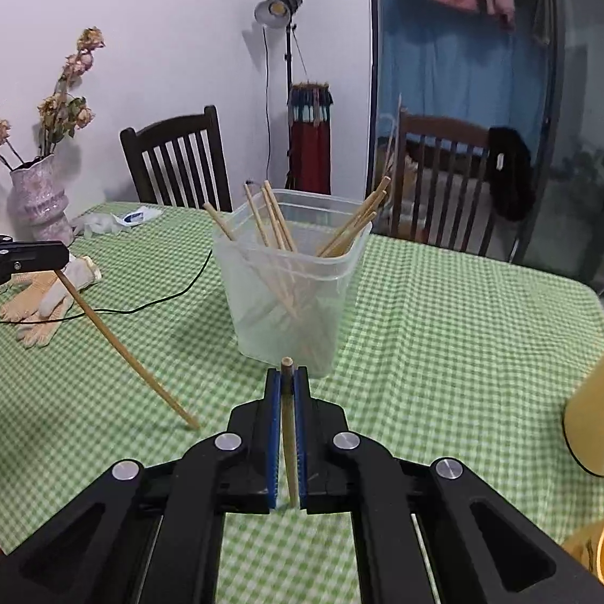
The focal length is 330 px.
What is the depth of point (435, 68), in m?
2.220
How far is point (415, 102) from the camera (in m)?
2.505
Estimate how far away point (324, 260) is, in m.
0.286
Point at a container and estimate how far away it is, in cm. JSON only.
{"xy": [288, 301], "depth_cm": 33.3}
